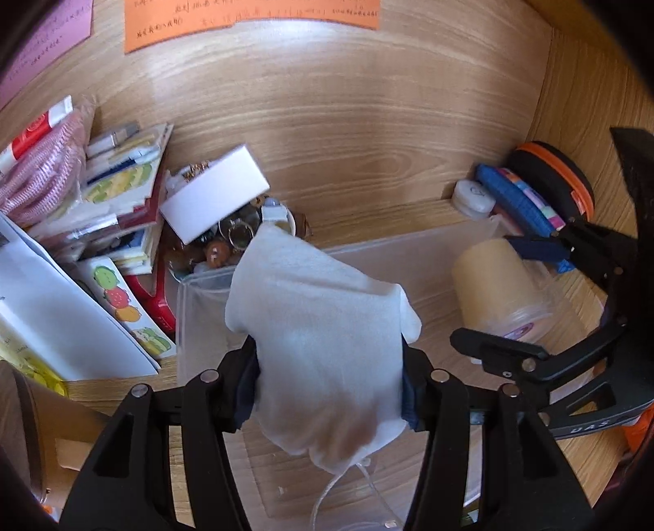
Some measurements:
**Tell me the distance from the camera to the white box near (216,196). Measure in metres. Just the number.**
0.145

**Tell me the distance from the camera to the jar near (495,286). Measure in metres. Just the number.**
0.122

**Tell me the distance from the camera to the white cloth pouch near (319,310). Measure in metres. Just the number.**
0.095

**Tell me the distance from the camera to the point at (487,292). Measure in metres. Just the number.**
0.123

